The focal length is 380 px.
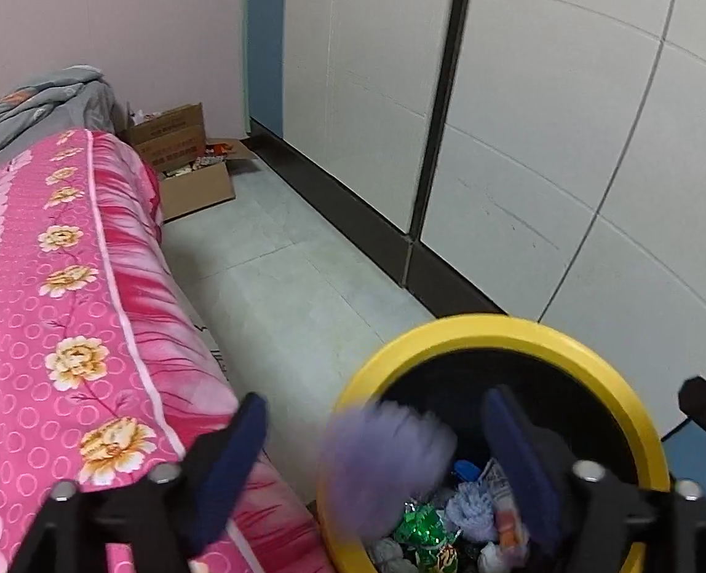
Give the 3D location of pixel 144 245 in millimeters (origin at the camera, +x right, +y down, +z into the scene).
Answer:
(-219, -45, 352)

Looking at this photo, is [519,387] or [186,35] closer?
[519,387]

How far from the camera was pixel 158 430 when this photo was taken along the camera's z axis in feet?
0.60

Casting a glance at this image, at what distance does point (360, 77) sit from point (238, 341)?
748mm

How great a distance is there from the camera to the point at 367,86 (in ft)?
2.83

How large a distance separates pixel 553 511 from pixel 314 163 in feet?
4.22

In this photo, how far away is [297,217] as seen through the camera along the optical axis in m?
1.33

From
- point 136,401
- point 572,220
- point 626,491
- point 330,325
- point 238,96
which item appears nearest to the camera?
point 626,491

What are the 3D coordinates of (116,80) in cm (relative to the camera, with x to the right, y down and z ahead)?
(-95.2, -82.6, 112.0)

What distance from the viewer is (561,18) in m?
0.41

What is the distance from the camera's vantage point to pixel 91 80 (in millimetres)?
960

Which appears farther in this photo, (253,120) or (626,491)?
(253,120)

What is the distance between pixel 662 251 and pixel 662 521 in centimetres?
56.3

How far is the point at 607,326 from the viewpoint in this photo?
55.8 centimetres

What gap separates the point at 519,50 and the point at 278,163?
1157mm

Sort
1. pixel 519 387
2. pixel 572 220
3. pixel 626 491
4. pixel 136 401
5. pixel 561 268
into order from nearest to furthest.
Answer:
pixel 626 491 < pixel 136 401 < pixel 519 387 < pixel 572 220 < pixel 561 268

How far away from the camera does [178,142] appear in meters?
1.22

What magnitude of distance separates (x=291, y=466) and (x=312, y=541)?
1.936 ft

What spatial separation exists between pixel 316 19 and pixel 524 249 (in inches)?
34.33

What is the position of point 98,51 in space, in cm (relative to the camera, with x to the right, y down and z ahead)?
(-99.7, -91.1, 99.4)

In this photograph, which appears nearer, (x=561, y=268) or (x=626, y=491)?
(x=626, y=491)

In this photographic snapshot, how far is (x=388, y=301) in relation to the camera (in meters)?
1.06

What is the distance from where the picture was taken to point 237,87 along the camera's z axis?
1469 millimetres
